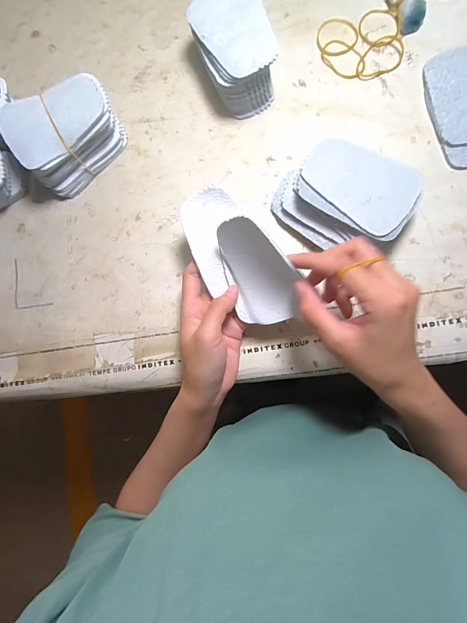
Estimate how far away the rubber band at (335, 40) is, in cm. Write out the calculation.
Opposite edges: (316, 37), (358, 37)
Actual span ≈ 4.5 cm
Span in the image = 358 - 316 = 42 px
Focal length ≈ 310 px
Distance = focal length * actual span / span in the image = 310 * 4.5 / 42 = 33.2 cm
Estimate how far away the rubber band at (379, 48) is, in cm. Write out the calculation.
Opposite edges: (359, 58), (403, 58)
Actual span ≈ 4.6 cm
Span in the image = 403 - 359 = 44 px
Distance = focal length * actual span / span in the image = 310 * 4.6 / 44 = 32.4 cm
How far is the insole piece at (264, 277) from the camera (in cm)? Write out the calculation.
Opposite edges: (242, 215), (273, 324)
Actual span ≈ 9.5 cm
Span in the image = sqrt((273 - 242)^2 + (324 - 215)^2) = 113 px
Distance = focal length * actual span / span in the image = 310 * 9.5 / 113 = 26.1 cm
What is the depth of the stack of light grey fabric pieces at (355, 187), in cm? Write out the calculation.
Opposite edges: (286, 175), (406, 225)
Actual span ≈ 12.3 cm
Span in the image = sqrt((406 - 286)^2 + (225 - 175)^2) = 130 px
Distance = focal length * actual span / span in the image = 310 * 12.3 / 130 = 29.3 cm
